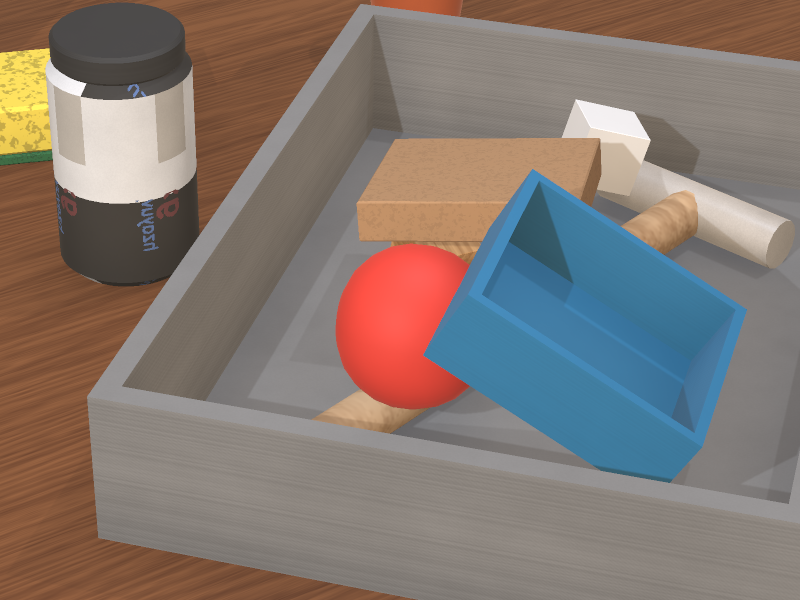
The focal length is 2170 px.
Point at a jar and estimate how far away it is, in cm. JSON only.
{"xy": [123, 142], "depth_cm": 106.0}
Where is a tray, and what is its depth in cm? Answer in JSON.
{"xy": [598, 322], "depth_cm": 97.0}
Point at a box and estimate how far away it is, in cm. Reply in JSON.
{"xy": [466, 184], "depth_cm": 103.8}
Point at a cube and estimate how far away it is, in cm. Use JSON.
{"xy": [614, 141], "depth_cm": 112.3}
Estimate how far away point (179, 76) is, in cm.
106.5
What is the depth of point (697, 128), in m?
1.196
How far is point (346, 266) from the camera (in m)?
1.125
